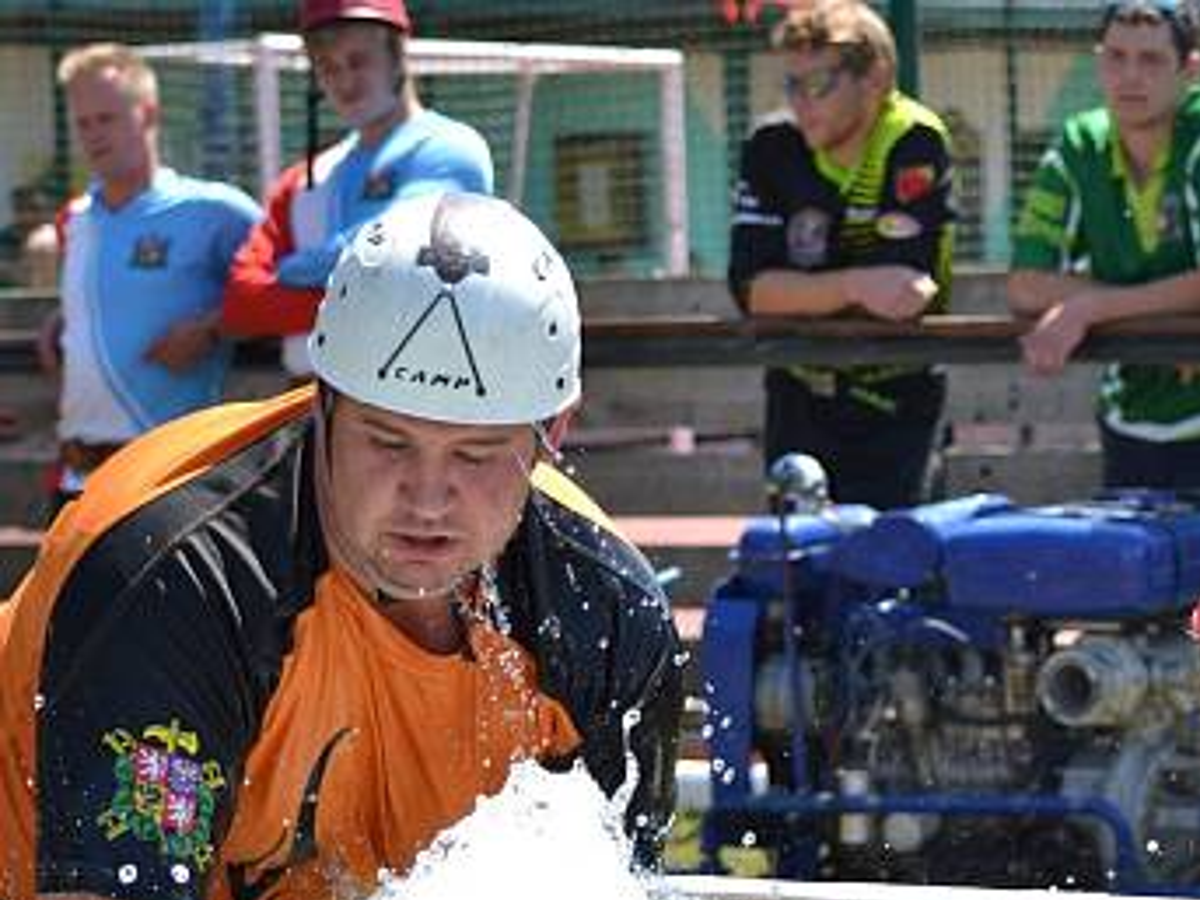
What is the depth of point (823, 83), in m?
15.851
